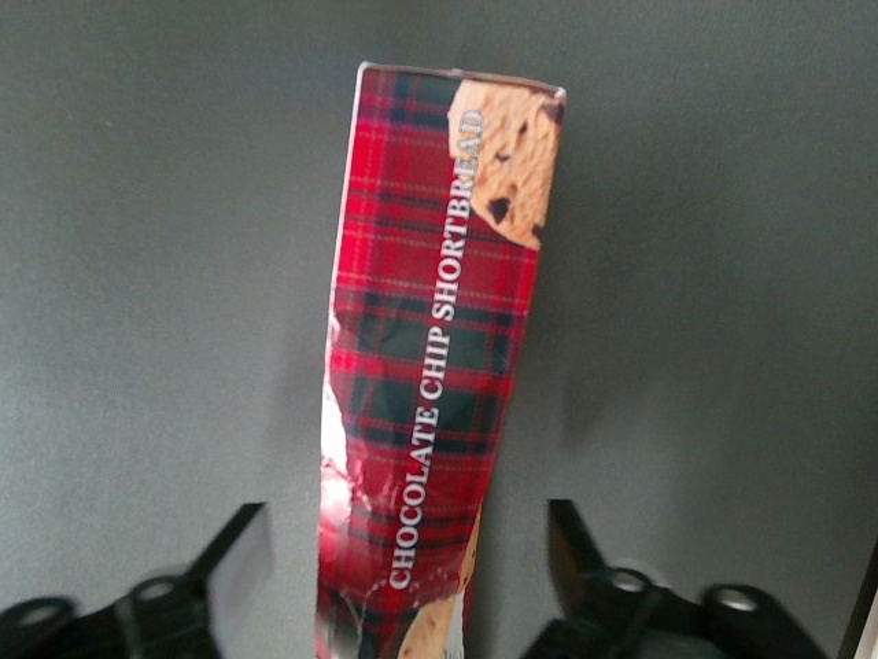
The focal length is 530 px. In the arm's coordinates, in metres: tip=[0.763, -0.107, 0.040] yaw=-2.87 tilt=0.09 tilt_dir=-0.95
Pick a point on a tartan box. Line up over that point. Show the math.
Tartan box: pixel (436, 357)
Spot straight below the gripper: (403, 507)
Gap right in the picture ~ 0.012 m
Gap up in the picture ~ 0.051 m
Picture right, in the arm's axes = (cos(yaw), sin(yaw)) = (cos(-2.87), sin(-2.87)) = (-0.963, -0.268)
Picture up, in the arm's axes = (-sin(yaw), cos(yaw)) = (0.268, -0.963)
Move = gap right * picture right + gap up * picture up = 0.012 * (-0.963, -0.268) + 0.051 * (0.268, -0.963) = (0.002, -0.052) m
New position = tip + move = (0.763, -0.107) + (0.002, -0.052) = (0.765, -0.159) m
Length of the move = sqrt(0.002**2 + (-0.052)**2) = 0.052 m
Lined up before moving (within 0.02 m)? 0.052 >= 0.02, so no
